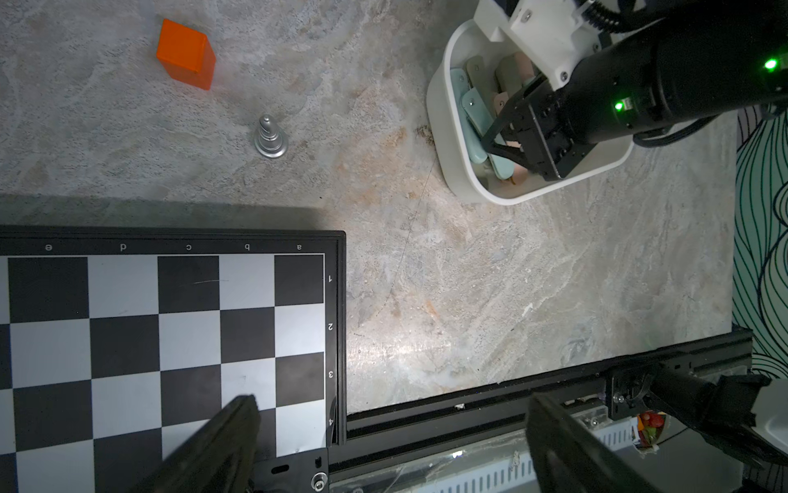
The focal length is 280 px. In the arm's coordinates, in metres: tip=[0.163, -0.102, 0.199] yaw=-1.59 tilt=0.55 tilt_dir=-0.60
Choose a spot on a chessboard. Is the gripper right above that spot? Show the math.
Chessboard: pixel (152, 324)
Going straight down, the gripper lands at: (333, 310)
Offset right in the picture ≈ -0.129 m
Offset up in the picture ≈ 0.001 m
Picture right, in the arm's axes = (cos(yaw), sin(yaw)) = (cos(-1.59), sin(-1.59)) = (-0.019, -1.000)
Picture up, in the arm's axes = (-sin(yaw), cos(yaw)) = (1.000, -0.019)
Move = offset right × picture right + offset up × picture up = -0.129 × (-0.019, -1.000) + 0.001 × (1.000, -0.019) = (0.003, 0.129) m
New position = tip + move = (0.163, -0.102) + (0.003, 0.129) = (0.166, 0.027) m
Distance to move = √(0.003² + 0.129²) = 0.129 m
Lined up (within 0.02 m)? 0.129 ≥ 0.02, so no
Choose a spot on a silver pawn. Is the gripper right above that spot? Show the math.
Silver pawn: pixel (269, 137)
Going straight down, the gripper lands at: (333, 310)
Offset right in the picture ≈ -0.050 m
Offset up in the picture ≈ 0.135 m
Picture right, in the arm's axes = (cos(yaw), sin(yaw)) = (cos(-1.59), sin(-1.59)) = (-0.019, -1.000)
Picture up, in the arm's axes = (-sin(yaw), cos(yaw)) = (1.000, -0.019)
Move = offset right × picture right + offset up × picture up = -0.050 × (-0.019, -1.000) + 0.135 × (1.000, -0.019) = (0.136, 0.047) m
New position = tip + move = (0.163, -0.102) + (0.136, 0.047) = (0.299, -0.055) m
Distance to move = √(0.136² + 0.047²) = 0.144 m
Lined up (within 0.02 m)? 0.144 ≥ 0.02, so no
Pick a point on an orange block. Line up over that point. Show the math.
Orange block: pixel (184, 54)
Going straight down, the gripper lands at: (333, 310)
Offset right in the picture ≈ -0.109 m
Offset up in the picture ≈ 0.189 m
Picture right, in the arm's axes = (cos(yaw), sin(yaw)) = (cos(-1.59), sin(-1.59)) = (-0.019, -1.000)
Picture up, in the arm's axes = (-sin(yaw), cos(yaw)) = (1.000, -0.019)
Move = offset right × picture right + offset up × picture up = -0.109 × (-0.019, -1.000) + 0.189 × (1.000, -0.019) = (0.191, 0.105) m
New position = tip + move = (0.163, -0.102) + (0.191, 0.105) = (0.354, 0.003) m
Distance to move = √(0.191² + 0.105²) = 0.218 m
Lined up before the move (within 0.02 m)? 0.218 ≥ 0.02, so no
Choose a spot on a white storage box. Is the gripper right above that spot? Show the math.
White storage box: pixel (614, 156)
Going straight down, the gripper lands at: (333, 310)
Offset right in the picture ≈ 0.321 m
Offset up in the picture ≈ 0.149 m
Picture right, in the arm's axes = (cos(yaw), sin(yaw)) = (cos(-1.59), sin(-1.59)) = (-0.019, -1.000)
Picture up, in the arm's axes = (-sin(yaw), cos(yaw)) = (1.000, -0.019)
Move = offset right × picture right + offset up × picture up = 0.321 × (-0.019, -1.000) + 0.149 × (1.000, -0.019) = (0.143, -0.324) m
New position = tip + move = (0.163, -0.102) + (0.143, -0.324) = (0.306, -0.426) m
Distance to move = √(0.143² + (-0.324)²) = 0.354 m
Lined up (within 0.02 m)? 0.354 ≥ 0.02, so no
